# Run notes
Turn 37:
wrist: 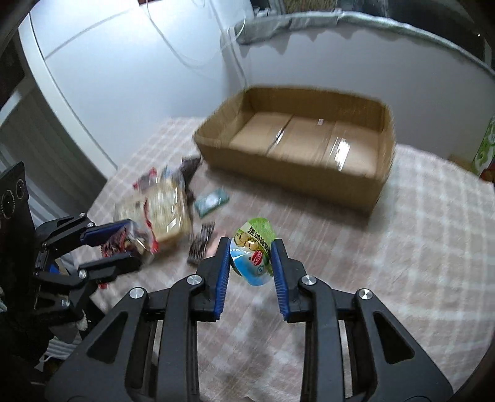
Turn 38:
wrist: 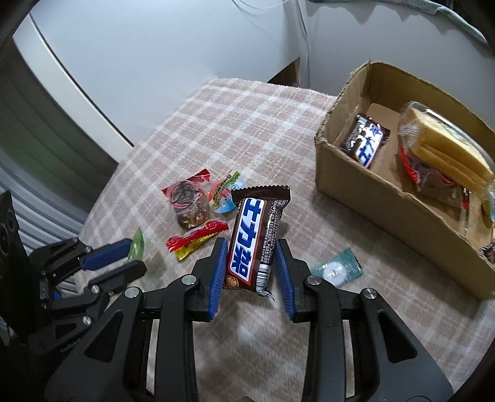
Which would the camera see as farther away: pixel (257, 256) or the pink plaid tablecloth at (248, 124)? the pink plaid tablecloth at (248, 124)
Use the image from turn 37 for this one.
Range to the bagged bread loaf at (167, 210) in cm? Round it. 21 cm
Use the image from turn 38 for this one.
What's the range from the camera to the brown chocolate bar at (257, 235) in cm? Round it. 11 cm
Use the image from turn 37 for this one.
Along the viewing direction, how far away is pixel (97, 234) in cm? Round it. 13 cm
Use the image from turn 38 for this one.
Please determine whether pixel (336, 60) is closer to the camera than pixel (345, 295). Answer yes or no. no
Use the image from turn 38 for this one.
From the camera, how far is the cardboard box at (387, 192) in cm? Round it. 9 cm
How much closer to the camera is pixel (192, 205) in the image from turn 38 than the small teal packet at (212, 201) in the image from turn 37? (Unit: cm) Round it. 10 cm
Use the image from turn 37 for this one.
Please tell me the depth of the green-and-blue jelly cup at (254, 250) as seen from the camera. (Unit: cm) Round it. 10 cm
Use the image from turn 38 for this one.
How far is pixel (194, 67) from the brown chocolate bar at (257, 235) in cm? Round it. 36 cm
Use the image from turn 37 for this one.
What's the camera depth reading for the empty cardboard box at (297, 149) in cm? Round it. 27 cm
